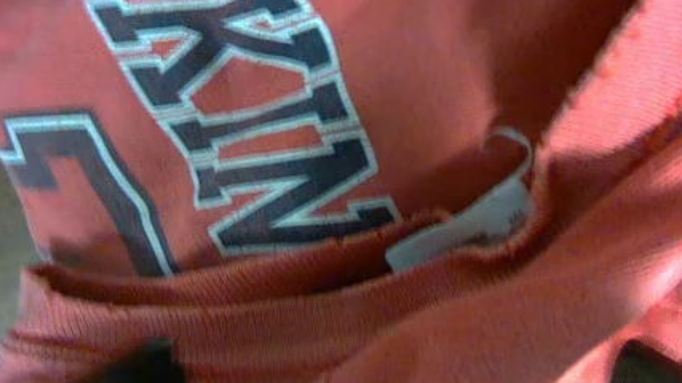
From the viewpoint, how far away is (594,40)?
7.8 cm

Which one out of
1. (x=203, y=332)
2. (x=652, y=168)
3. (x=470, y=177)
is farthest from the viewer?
(x=203, y=332)

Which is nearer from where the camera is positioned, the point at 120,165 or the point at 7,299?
the point at 120,165

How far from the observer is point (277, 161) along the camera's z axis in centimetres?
11.2

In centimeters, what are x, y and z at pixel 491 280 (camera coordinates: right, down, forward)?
(2.8, 1.6, 9.3)

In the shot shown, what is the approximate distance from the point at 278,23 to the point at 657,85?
0.234ft

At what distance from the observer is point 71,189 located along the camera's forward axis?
5.10 inches

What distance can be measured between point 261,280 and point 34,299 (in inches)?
2.28

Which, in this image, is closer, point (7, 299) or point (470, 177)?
point (470, 177)

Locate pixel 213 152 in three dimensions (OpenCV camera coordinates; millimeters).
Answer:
(-27, -8, 117)

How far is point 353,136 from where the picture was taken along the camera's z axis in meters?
0.104

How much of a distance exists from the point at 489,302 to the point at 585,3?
0.049m

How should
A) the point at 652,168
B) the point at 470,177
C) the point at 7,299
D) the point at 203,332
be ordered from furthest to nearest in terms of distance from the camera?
the point at 7,299, the point at 203,332, the point at 470,177, the point at 652,168

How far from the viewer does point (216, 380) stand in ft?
0.365

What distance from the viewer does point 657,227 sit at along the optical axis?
0.239 feet

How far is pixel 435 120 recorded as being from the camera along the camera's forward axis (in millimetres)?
96

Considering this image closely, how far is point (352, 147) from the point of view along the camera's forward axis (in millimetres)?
105

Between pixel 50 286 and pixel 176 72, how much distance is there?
0.061m

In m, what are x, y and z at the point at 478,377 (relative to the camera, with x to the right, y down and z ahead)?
(0.022, 0.029, 0.078)

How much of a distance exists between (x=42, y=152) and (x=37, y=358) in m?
0.049

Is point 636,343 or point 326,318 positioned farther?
point 326,318

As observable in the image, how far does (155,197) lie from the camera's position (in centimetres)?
12.3

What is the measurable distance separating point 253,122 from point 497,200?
5.4cm
